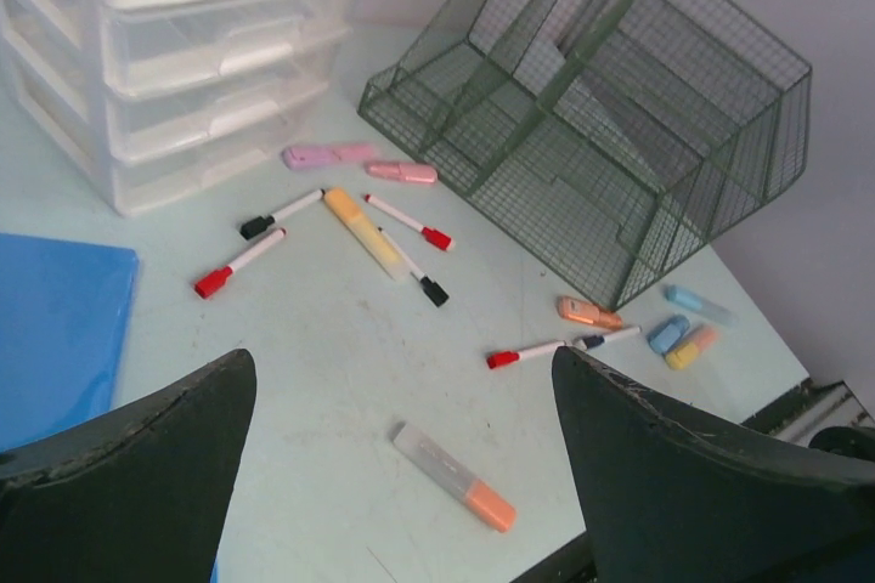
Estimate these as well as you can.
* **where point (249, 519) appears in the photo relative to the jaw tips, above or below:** below
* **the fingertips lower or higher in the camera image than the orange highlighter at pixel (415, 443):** higher
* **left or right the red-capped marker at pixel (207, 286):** left
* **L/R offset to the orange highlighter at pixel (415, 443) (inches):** 0.4 right
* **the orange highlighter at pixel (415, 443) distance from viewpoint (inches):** 17.2
